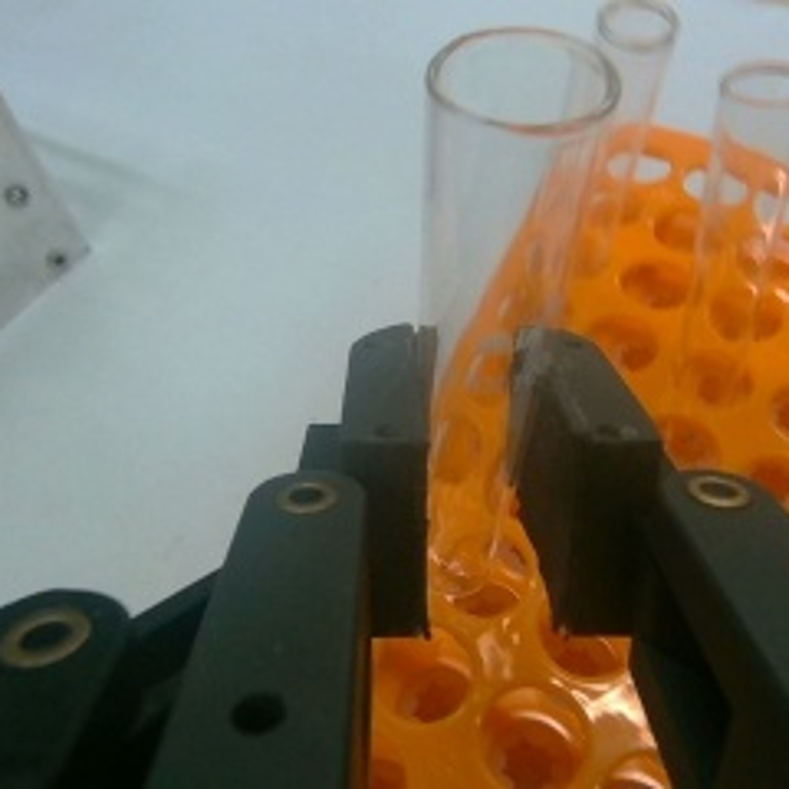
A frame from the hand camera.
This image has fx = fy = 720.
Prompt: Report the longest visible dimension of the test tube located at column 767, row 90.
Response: About 2.8 inches, I think.

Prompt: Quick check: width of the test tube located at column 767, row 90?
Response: It measures about 0.6 inches.

